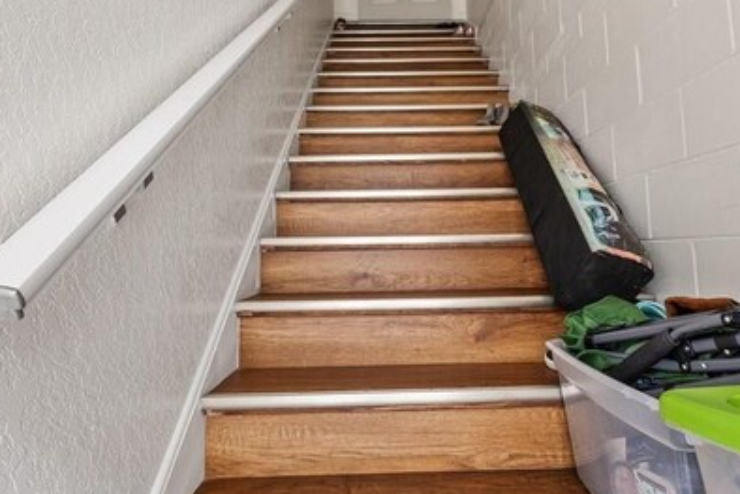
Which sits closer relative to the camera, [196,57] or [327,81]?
[196,57]

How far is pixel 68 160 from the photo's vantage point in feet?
2.40

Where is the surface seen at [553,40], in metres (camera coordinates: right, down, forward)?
(0.70, -0.80, 2.01)

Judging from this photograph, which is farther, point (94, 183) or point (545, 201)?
point (545, 201)

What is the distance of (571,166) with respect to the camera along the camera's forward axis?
1.58 metres

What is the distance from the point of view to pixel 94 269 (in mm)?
821

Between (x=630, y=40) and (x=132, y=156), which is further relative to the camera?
(x=630, y=40)

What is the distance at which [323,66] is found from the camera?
3.21 metres

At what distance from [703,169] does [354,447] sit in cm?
94

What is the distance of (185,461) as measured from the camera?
1.11 metres

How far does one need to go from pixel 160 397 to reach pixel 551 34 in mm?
1825

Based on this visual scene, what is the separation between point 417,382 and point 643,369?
53 centimetres

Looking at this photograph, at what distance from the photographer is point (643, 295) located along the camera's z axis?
1.40m

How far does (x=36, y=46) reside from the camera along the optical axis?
68 centimetres

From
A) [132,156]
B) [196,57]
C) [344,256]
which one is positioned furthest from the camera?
[344,256]

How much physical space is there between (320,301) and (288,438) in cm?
38

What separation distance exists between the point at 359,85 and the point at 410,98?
1.31 feet

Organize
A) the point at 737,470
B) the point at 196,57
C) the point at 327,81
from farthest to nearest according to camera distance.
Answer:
the point at 327,81, the point at 196,57, the point at 737,470

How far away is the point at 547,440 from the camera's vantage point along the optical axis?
119 centimetres

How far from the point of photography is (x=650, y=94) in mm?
1311

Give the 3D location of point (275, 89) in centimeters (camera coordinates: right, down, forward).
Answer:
(-34, -58, 198)

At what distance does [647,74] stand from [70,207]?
4.26 feet

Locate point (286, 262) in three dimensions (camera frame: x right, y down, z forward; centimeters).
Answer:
(-26, 4, 173)
